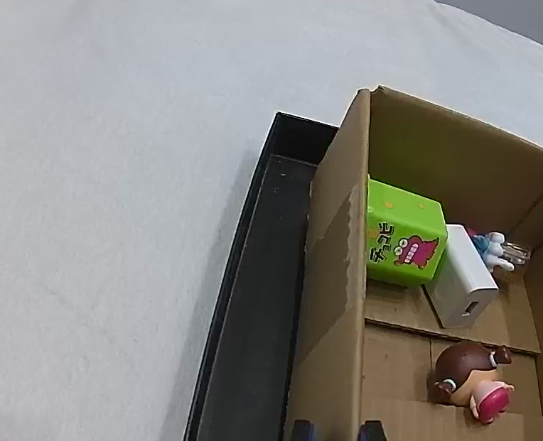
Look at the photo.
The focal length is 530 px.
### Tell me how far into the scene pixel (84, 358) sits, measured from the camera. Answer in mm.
238 millimeters

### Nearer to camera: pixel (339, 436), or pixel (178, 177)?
Pixel (339, 436)

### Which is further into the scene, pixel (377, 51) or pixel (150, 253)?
Pixel (377, 51)

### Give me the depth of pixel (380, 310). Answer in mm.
275 millimeters

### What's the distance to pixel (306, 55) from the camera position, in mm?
463 millimeters

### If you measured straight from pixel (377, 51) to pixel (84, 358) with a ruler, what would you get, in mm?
397 millimeters

